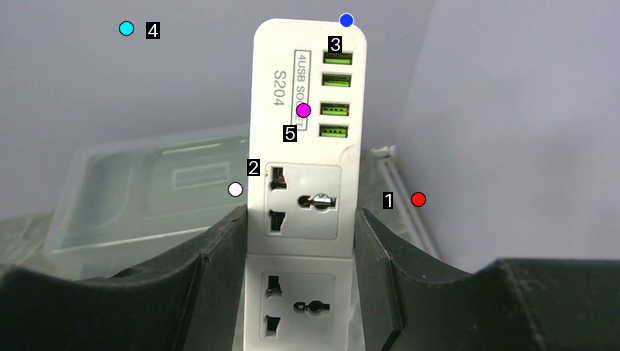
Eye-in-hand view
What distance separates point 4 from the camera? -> About 42.8 centimetres
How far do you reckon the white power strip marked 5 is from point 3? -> About 41.9 centimetres
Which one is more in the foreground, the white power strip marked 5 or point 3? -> The white power strip marked 5
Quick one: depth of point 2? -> About 45.3 centimetres
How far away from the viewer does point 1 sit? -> About 69.9 centimetres
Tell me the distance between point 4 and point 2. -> About 26.4 centimetres
